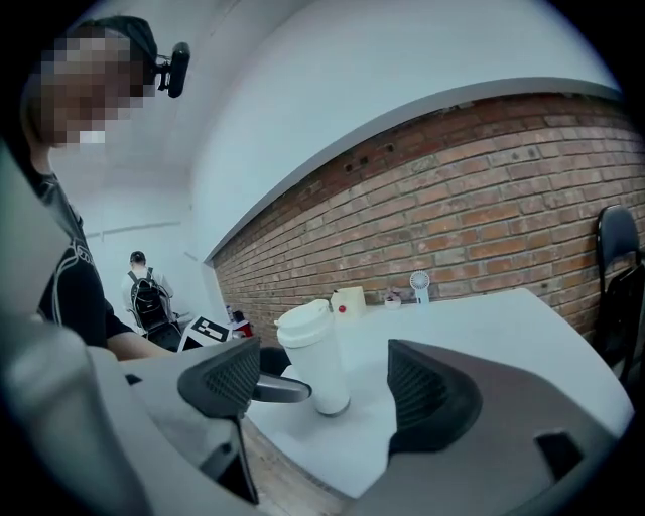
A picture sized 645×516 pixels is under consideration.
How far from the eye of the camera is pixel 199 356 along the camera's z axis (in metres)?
0.052

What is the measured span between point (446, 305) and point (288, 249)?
83.1cm

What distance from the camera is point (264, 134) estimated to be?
26.82 inches

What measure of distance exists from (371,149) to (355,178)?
141mm

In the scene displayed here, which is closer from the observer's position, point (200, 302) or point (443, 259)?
point (443, 259)

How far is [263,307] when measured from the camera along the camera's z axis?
49.47 inches

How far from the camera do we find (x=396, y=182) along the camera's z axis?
507 millimetres

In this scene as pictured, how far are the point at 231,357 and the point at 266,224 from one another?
3.453 feet

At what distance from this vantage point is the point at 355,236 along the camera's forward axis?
25.57 inches

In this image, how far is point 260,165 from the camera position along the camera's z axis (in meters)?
0.738

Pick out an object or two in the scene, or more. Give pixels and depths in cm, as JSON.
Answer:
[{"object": "bottle", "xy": [315, 357], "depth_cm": 18.7}]

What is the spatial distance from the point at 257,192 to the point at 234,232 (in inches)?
21.86

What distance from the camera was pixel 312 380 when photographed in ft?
0.630

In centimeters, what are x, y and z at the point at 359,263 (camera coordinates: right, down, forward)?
(16.8, 1.0, 66.0)

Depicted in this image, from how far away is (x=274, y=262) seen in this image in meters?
1.027

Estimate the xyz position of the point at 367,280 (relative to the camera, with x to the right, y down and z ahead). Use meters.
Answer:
(0.202, 0.085, 0.648)

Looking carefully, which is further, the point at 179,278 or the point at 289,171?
the point at 179,278

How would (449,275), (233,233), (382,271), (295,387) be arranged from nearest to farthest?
(295,387) < (449,275) < (382,271) < (233,233)
